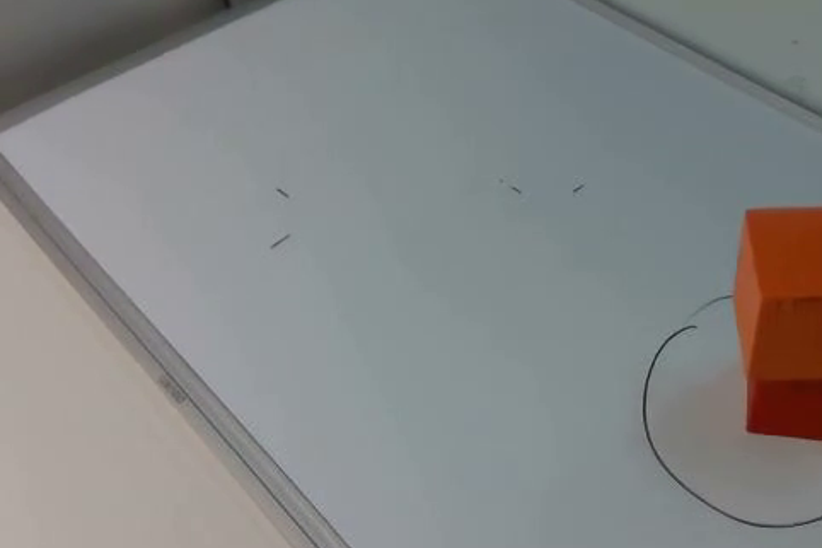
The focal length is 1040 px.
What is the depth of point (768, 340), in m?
0.416
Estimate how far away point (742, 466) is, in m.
0.465
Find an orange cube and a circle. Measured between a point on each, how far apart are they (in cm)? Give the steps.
Orange cube: at (812, 277), depth ≈ 39.9 cm
Circle: at (778, 482), depth ≈ 45.9 cm
Gap in the image plane ≈ 8.4 cm
Depth gap = 45.9 − 39.9 = 6.0 cm
Distance = √(gap in the image plane² + depth gap²) = √(8.4² + 6.0²) = 10.3 cm
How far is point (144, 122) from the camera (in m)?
0.670
